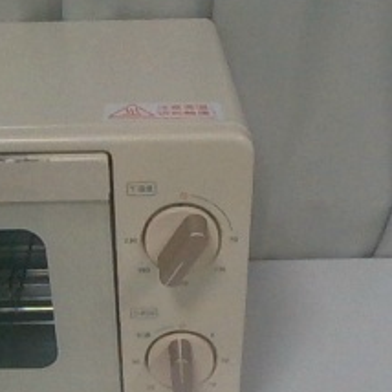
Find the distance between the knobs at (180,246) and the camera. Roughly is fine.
34 centimetres
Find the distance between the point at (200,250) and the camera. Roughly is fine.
33 centimetres
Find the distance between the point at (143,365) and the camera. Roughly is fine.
38 centimetres
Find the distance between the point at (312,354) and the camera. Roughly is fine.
50 centimetres
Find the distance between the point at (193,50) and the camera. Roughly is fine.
43 centimetres
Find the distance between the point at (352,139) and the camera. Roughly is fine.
55 centimetres
